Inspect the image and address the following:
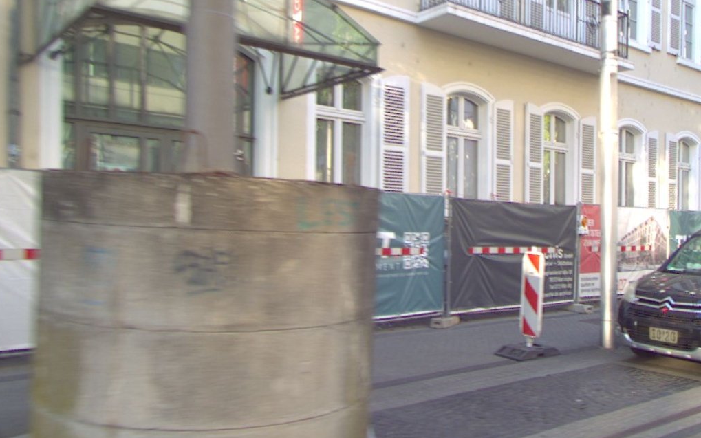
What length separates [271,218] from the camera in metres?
3.73

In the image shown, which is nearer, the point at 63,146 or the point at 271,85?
the point at 63,146

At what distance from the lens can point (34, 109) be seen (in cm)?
801

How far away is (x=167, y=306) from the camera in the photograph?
3654 mm

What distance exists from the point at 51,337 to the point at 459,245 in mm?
7590

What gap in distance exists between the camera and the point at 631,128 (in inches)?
613

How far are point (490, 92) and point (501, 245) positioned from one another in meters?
2.87

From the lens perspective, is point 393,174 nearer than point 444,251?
Yes

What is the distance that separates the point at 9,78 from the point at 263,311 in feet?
18.1

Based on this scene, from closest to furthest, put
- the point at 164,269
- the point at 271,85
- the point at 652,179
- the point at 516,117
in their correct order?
the point at 164,269 < the point at 271,85 < the point at 516,117 < the point at 652,179

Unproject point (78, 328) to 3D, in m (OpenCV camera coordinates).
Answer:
(-1.45, 0.57, 3.79)

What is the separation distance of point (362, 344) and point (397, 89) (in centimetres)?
425

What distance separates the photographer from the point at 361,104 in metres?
11.0

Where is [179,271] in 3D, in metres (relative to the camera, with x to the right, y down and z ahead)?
(-0.88, 0.26, 3.63)

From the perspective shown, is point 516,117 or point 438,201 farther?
point 516,117

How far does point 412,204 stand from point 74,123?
15.1 feet

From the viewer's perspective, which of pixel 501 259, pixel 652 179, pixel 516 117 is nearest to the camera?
pixel 501 259

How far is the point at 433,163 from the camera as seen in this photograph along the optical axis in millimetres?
11496

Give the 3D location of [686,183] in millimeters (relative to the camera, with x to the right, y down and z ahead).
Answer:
(8730, -877, 17082)

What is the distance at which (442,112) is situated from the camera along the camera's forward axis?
11582 millimetres

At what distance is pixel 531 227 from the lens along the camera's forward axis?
463 inches

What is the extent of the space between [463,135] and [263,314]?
356 inches

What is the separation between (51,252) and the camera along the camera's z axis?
393 cm
